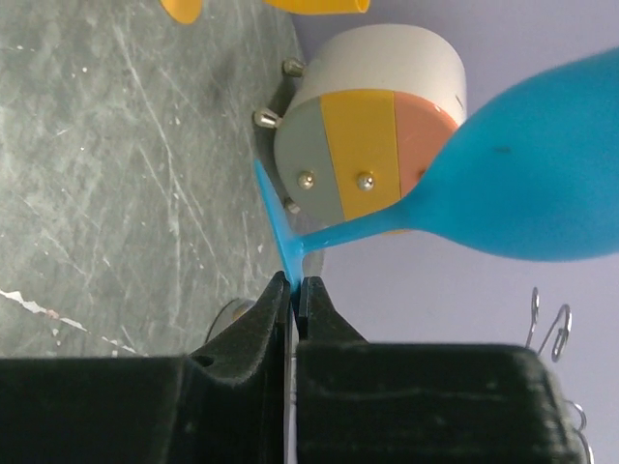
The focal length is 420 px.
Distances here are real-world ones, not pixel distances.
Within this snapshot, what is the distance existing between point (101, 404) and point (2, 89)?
272mm

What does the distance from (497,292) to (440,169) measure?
2.111 feet

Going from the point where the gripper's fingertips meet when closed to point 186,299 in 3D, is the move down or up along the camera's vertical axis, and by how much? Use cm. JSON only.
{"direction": "down", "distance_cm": 4.7}

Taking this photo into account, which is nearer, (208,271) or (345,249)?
(208,271)

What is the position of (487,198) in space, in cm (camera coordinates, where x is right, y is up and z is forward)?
(6.7, 1.3, 15.7)

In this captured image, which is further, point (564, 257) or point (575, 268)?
point (575, 268)

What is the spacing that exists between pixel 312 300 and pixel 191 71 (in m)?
0.351

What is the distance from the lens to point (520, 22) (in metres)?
0.575

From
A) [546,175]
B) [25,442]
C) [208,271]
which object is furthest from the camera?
[208,271]

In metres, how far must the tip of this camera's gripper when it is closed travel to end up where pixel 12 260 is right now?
0.193

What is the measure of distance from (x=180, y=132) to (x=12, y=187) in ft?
0.543

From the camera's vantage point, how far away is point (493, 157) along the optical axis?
0.513 ft

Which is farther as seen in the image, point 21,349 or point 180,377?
point 21,349

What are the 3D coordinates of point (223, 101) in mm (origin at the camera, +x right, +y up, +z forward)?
(-92, 141, 451)

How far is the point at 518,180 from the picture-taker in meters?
0.151

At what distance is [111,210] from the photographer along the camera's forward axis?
312 mm

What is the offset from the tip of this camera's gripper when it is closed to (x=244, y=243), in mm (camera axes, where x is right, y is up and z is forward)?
(-76, 4, 364)

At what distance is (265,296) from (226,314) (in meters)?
0.374

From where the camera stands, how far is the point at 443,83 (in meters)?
0.469

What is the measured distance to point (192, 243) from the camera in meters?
0.413

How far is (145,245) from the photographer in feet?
1.146

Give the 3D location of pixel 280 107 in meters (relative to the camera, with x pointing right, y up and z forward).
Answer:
(-0.041, 0.173, 0.585)

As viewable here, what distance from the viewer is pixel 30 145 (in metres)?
0.251

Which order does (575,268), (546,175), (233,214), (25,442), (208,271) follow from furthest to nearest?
(575,268) → (233,214) → (208,271) → (546,175) → (25,442)

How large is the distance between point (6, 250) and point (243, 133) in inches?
11.81

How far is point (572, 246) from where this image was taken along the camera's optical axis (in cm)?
15.6

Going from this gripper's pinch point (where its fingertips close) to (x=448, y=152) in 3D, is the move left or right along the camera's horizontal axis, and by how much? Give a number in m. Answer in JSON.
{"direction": "right", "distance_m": 0.060}
